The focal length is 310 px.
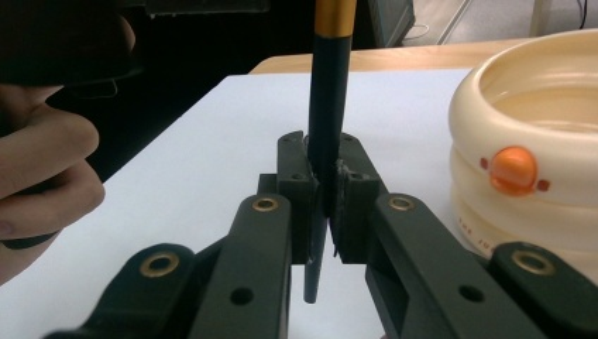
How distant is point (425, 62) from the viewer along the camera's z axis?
0.405 meters

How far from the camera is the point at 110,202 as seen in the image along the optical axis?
0.378m

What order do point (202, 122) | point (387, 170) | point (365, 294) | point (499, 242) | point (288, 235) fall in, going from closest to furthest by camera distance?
1. point (288, 235)
2. point (499, 242)
3. point (365, 294)
4. point (387, 170)
5. point (202, 122)

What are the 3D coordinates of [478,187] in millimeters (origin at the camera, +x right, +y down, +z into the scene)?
(90, 8, 151)

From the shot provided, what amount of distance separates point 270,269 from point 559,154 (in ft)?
0.384

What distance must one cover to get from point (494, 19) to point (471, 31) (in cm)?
15.9

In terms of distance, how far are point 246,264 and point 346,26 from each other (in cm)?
6.0

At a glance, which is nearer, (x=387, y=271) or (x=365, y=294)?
(x=387, y=271)

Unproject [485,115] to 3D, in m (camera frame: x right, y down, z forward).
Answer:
(0.082, -0.024, 0.132)

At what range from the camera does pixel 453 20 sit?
1.887 metres

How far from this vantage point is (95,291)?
0.281 m

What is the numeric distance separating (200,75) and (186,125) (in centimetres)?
86.2

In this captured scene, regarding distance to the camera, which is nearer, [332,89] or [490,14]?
[332,89]

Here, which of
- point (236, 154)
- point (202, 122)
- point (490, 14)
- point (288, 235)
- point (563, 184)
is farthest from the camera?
point (490, 14)

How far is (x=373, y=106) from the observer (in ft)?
1.140

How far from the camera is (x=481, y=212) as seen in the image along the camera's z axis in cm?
15.7

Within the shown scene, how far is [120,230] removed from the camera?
0.333 meters

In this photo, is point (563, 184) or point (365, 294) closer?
point (563, 184)

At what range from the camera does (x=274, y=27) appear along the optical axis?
1389 millimetres

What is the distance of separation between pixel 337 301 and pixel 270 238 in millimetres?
158

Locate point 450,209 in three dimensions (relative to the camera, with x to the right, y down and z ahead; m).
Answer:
(0.110, 0.028, 0.219)

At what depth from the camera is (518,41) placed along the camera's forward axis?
367 millimetres

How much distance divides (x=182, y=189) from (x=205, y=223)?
7.1 cm
